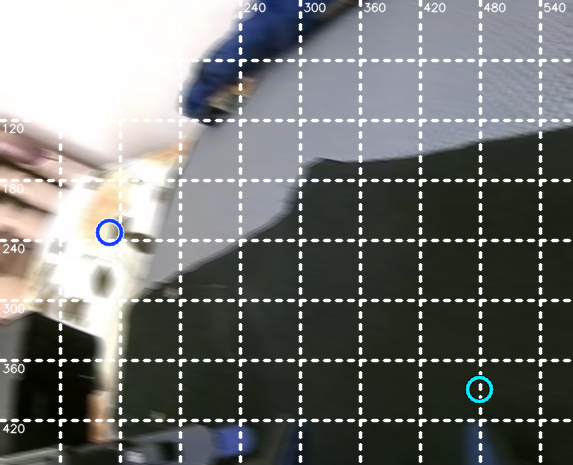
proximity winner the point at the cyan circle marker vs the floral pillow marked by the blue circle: The point at the cyan circle marker.
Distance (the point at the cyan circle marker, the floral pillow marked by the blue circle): 31.0 inches.
